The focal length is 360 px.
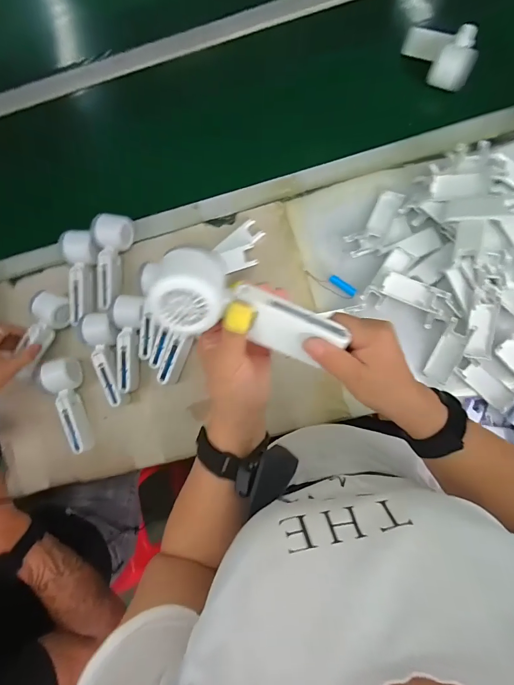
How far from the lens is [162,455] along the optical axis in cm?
64.7

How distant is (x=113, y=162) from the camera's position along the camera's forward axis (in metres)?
1.378

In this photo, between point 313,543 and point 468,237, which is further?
point 468,237

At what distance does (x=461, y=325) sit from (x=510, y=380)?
4.70 inches

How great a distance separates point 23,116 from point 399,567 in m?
1.469

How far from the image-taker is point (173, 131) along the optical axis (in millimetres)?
1411

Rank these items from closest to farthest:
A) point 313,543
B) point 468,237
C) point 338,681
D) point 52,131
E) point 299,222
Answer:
1. point 338,681
2. point 313,543
3. point 468,237
4. point 299,222
5. point 52,131

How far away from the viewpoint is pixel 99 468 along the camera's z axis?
0.620 m

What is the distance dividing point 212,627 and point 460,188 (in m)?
0.627

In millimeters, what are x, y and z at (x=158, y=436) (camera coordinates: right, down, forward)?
(-180, 173, 650)

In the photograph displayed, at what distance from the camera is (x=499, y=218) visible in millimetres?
530

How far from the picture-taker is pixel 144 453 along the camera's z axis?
64.2 centimetres

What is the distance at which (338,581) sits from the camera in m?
0.218

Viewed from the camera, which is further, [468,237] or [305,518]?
[468,237]

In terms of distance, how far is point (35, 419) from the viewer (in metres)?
0.648

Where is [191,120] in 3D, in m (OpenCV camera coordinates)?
(-0.259, -0.871, 1.397)

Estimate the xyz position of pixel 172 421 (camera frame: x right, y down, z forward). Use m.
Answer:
(-0.155, 0.145, 0.655)

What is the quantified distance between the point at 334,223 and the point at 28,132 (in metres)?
1.101

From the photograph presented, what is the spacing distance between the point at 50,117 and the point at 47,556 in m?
1.285

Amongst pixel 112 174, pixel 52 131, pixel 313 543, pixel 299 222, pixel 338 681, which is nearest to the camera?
pixel 338 681

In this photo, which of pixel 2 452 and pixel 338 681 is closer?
pixel 338 681

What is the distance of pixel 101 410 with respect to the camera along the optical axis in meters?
0.630

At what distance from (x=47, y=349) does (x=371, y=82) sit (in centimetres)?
86.8
